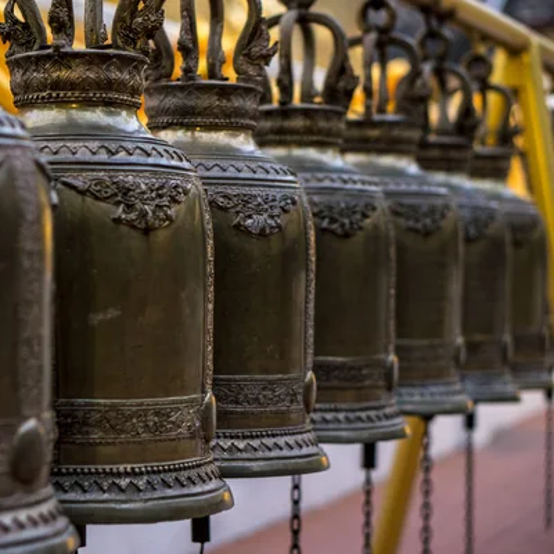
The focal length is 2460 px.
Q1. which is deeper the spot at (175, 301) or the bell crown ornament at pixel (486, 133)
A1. The bell crown ornament at pixel (486, 133) is further.

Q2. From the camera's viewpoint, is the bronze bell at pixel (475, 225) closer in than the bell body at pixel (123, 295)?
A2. no

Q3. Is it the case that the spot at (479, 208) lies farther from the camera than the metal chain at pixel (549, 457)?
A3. no

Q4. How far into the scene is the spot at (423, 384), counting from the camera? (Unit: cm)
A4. It's roughly 306.6 cm from the lens.

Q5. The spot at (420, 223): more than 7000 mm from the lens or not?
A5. no

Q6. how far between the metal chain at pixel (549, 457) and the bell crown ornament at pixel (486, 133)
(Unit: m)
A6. Roughly 1.174 m.

